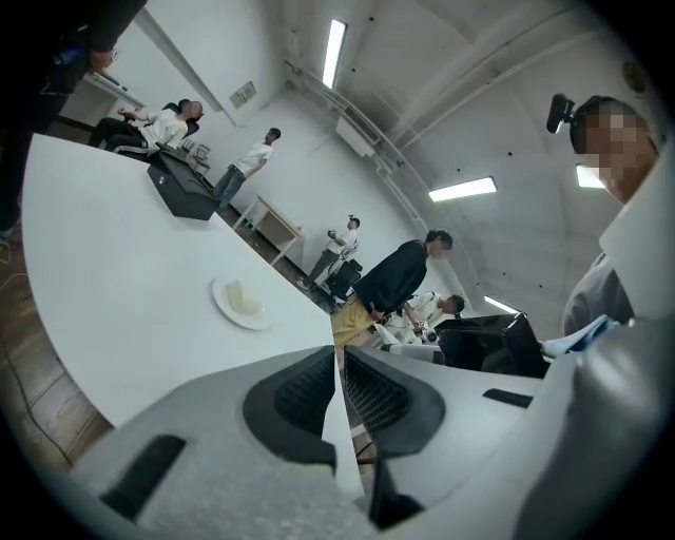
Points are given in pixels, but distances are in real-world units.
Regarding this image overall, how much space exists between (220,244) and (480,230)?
4513 millimetres

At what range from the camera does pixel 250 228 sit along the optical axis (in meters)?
3.069

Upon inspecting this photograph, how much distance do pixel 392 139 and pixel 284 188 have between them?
2.382 metres

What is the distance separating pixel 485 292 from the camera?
13.046ft

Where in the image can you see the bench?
(107, 275)

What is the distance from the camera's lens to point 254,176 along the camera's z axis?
290.5 cm

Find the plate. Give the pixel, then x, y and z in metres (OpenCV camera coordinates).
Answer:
(226, 305), at (-0.204, 0.067, 0.253)

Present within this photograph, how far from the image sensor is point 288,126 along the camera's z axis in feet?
8.881

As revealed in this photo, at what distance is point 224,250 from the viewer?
0.384 m

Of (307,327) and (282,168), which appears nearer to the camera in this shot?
(307,327)

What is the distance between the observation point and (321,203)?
3.230m

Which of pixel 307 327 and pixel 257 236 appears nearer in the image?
pixel 307 327

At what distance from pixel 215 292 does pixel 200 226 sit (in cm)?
25.6

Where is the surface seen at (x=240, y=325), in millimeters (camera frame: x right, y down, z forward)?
(-172, 100, 248)

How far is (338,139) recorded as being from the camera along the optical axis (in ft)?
9.586

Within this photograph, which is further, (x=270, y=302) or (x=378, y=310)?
(x=378, y=310)

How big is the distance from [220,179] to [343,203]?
2.344m

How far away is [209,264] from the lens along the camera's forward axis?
297mm

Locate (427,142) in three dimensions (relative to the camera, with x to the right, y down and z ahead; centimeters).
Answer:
(160.3, -226.4, 220.0)
